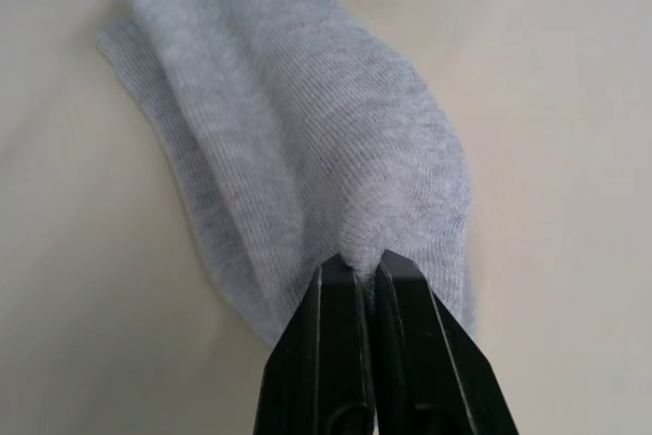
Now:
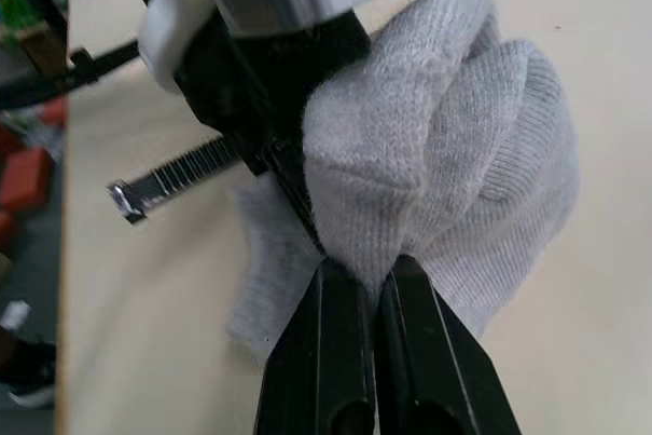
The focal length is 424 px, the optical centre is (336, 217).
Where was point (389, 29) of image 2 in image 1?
moved
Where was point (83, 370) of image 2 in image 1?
out of view
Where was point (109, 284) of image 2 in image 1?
out of view
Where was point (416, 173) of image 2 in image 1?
moved
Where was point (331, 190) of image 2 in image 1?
moved
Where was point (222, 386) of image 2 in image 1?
[76, 135]
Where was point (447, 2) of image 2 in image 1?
moved
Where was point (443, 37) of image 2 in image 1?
moved
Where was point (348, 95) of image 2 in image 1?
moved
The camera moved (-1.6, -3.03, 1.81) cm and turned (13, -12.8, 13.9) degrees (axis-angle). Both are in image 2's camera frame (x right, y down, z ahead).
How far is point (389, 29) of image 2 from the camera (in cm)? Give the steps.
Same point in image 1: it moved, so can't triangulate
Depth ~ 7.5 cm
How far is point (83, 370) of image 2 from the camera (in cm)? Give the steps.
Same point in image 1: out of view, so can't triangulate
Depth ~ 14.4 cm
